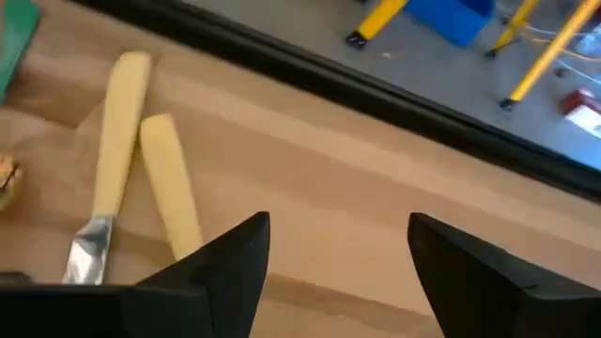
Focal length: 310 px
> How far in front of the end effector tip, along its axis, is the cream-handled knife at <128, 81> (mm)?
Still 93 millimeters.
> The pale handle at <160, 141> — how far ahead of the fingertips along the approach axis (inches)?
3 inches ahead.
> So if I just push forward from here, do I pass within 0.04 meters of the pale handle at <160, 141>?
Nope.
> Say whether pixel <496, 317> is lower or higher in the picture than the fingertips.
Pixel <496, 317> is lower in the picture.
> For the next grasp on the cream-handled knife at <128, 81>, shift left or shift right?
Should be left.
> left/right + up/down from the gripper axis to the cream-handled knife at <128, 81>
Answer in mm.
Move 116 millimeters to the left and 45 millimeters up.
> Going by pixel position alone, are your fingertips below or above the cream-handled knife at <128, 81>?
In the picture, the fingertips are below the cream-handled knife at <128, 81>.
